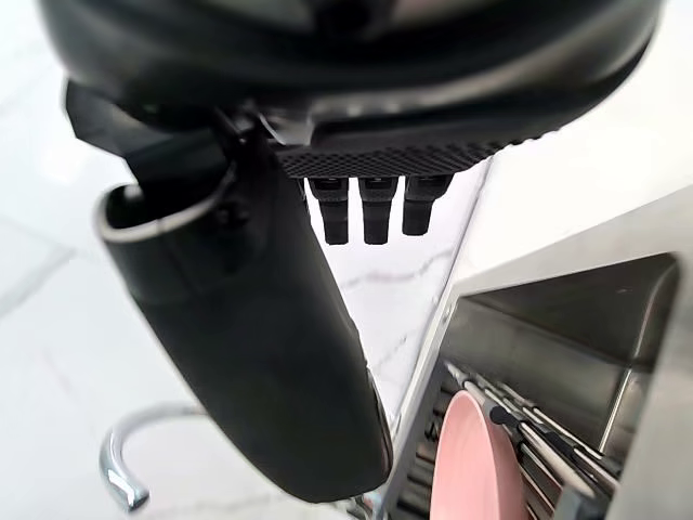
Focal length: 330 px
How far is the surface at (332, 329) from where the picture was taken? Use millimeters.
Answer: 67 mm from the camera.
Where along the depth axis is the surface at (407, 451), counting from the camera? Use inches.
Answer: 14.7 in, roughly.
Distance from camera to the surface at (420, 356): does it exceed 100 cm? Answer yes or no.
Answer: no
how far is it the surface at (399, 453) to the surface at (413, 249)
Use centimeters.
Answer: About 31.0 cm apart.
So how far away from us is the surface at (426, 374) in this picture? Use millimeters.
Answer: Roughly 391 mm from the viewpoint.
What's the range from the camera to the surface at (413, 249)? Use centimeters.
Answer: The depth is 56.3 cm.
